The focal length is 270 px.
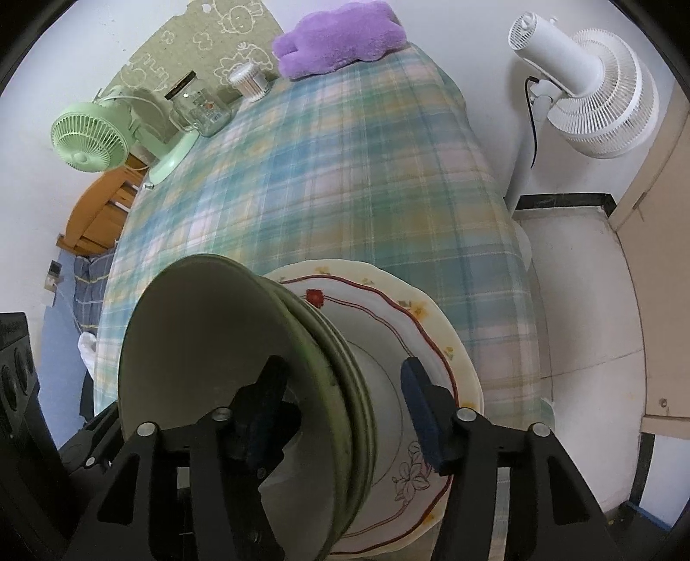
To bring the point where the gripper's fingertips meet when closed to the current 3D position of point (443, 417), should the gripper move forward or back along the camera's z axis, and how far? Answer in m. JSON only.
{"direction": "back", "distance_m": 0.053}

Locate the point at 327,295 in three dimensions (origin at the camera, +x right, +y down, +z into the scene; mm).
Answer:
(-9, 0, 158)

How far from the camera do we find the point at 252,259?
0.258 meters

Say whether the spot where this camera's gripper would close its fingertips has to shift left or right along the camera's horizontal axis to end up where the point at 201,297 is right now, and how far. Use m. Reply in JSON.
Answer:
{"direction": "left", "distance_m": 0.064}

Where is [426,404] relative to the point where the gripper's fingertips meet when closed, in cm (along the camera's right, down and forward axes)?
(2.8, 0.2, -4.5)

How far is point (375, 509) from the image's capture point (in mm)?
114

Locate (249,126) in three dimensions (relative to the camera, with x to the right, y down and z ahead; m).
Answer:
(-0.158, -0.286, 0.365)

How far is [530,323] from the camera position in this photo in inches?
6.08

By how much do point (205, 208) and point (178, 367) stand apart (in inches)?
11.19

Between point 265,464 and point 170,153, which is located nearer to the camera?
point 265,464

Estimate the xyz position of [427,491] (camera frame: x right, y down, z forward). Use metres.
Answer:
(0.043, 0.099, 0.102)

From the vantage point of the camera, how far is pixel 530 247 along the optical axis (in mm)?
813

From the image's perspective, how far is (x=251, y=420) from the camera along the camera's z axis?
0.245 feet

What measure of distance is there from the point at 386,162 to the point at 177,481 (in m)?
0.277

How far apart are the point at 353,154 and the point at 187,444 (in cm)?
27.9

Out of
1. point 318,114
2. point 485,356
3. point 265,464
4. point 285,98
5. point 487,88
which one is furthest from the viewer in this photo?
point 487,88

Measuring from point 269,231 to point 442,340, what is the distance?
0.205 m

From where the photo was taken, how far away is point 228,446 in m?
0.065

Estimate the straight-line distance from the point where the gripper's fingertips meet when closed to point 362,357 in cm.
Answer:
3.1

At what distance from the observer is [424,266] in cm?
19.2

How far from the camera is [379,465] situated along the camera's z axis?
13.5 cm

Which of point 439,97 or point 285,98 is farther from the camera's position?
point 285,98

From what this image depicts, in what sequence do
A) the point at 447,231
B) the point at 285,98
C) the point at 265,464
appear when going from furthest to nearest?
the point at 285,98 > the point at 447,231 > the point at 265,464

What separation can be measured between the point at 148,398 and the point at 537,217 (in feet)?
3.933

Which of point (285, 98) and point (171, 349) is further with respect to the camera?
point (285, 98)

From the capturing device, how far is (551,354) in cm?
69.6

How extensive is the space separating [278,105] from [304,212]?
267 millimetres
